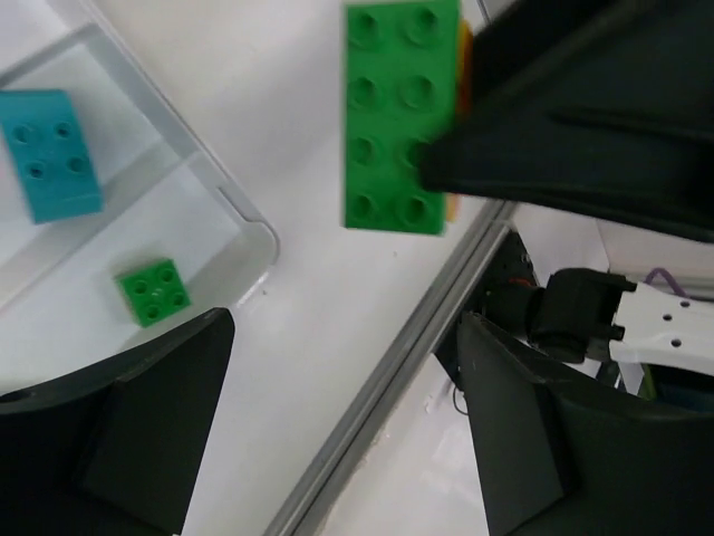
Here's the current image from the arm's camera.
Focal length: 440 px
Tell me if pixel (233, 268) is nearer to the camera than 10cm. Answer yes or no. No.
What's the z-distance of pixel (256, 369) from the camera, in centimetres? 33.0cm.
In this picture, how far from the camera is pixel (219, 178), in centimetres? 27.2cm.
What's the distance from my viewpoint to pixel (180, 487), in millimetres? 110mm.
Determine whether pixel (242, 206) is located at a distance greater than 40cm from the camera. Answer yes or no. No.
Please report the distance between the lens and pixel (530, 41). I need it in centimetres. 15.4cm.
